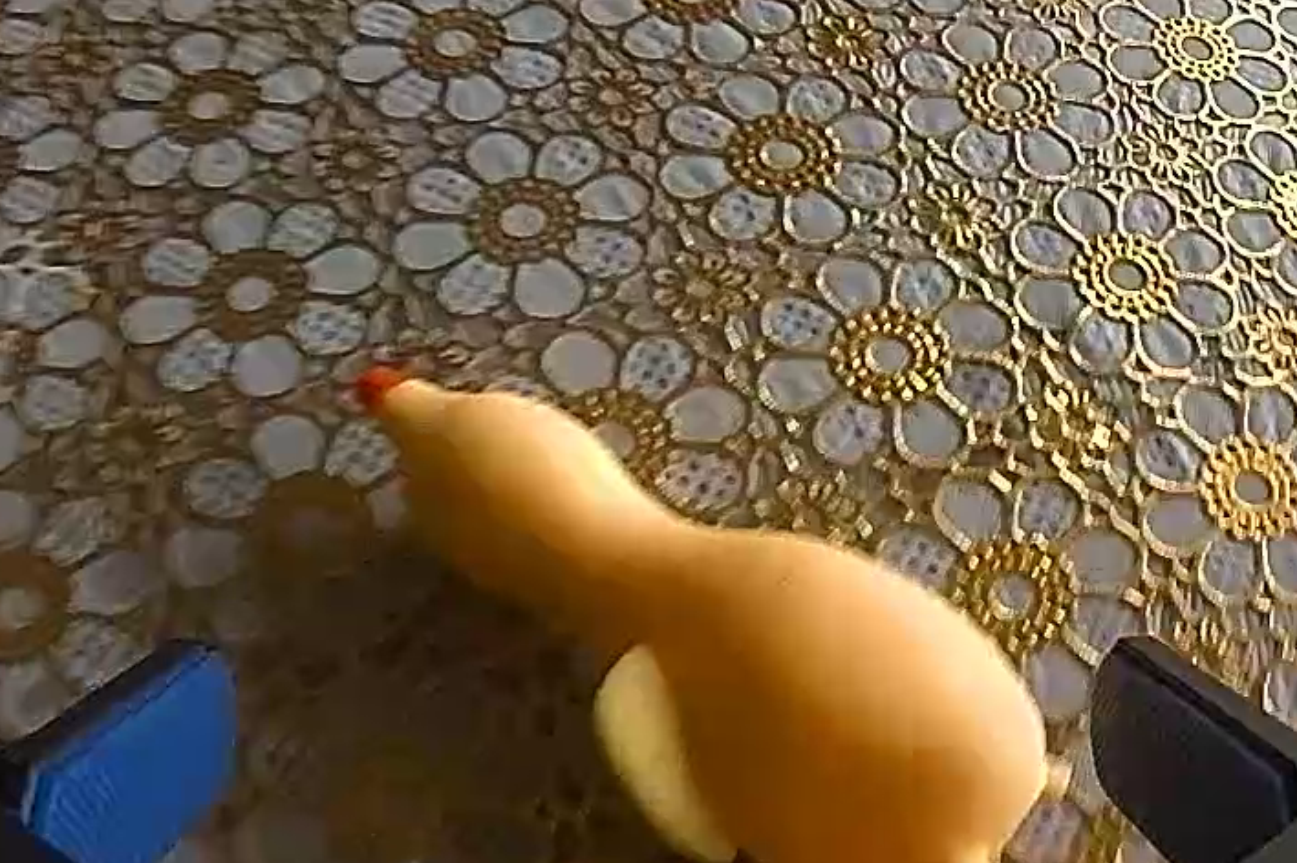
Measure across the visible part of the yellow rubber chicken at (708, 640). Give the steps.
Physical span ≈ 3.9 cm
Edges: (613, 771), (787, 533)
Apparent span = sqrt((787 - 613)^2 + (771 - 533)^2) = 295 px
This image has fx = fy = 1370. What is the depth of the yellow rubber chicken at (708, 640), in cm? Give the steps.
Depth = focal length * physical span / apparent span = 1370 * 3.9 / 295 = 18.1 cm
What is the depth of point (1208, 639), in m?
0.206
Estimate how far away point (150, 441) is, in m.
0.216
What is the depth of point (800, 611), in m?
0.172
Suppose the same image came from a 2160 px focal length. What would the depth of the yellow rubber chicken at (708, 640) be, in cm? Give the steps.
Depth = focal length * physical span / apparent span = 2160 * 3.9 / 295 = 28.6 cm
